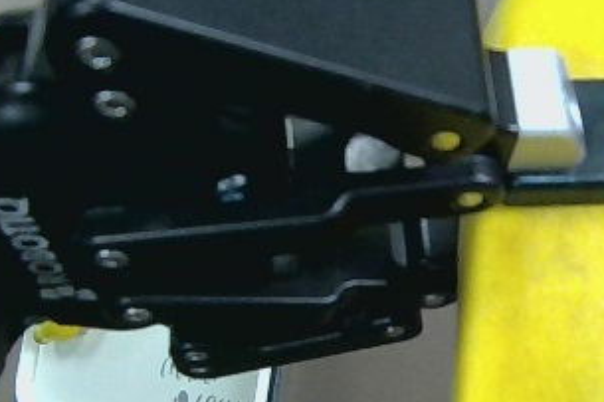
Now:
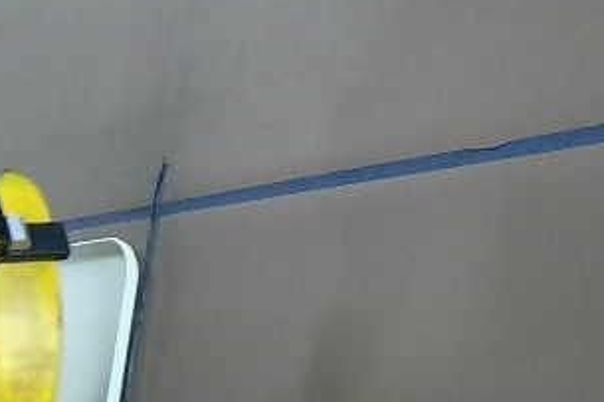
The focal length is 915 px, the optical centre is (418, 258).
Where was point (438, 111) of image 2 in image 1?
out of view
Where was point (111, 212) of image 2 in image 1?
hidden
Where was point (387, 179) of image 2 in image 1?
hidden
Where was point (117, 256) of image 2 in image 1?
hidden
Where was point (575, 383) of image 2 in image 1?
out of view
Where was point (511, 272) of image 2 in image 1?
out of view
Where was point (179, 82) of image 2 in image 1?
out of view
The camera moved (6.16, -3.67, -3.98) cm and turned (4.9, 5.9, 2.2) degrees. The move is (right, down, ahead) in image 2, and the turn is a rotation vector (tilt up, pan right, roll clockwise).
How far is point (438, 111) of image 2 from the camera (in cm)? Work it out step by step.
Match in image 1: out of view, so can't triangulate
Depth ≈ 53.9 cm
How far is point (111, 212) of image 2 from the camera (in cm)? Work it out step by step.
Match in image 1: hidden, so can't triangulate
Depth ≈ 73.1 cm
